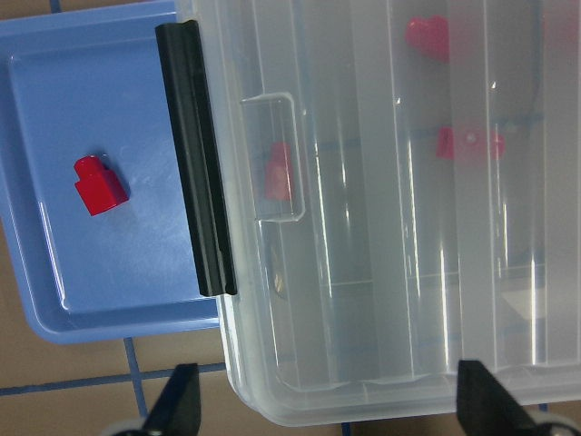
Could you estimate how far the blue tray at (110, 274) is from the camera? Estimated at 466 millimeters.
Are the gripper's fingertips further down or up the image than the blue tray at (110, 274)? The gripper's fingertips are further down in the image.
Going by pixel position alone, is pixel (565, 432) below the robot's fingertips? Yes.
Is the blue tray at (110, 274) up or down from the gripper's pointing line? It's down.
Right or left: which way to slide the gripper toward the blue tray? The answer is left.
